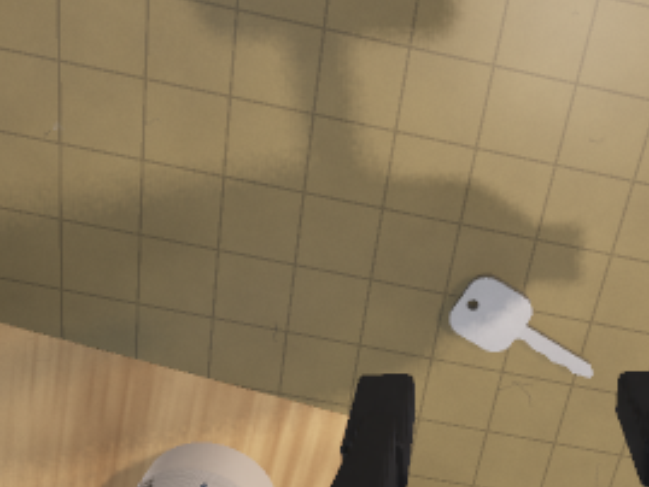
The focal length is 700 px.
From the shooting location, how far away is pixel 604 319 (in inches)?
8.66

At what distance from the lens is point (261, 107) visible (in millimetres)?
221

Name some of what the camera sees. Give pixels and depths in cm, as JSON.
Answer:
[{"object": "key", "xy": [507, 321], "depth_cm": 22.4}]

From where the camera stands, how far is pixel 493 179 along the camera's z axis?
0.212 meters

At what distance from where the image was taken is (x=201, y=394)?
0.262m

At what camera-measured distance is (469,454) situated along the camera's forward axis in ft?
0.816
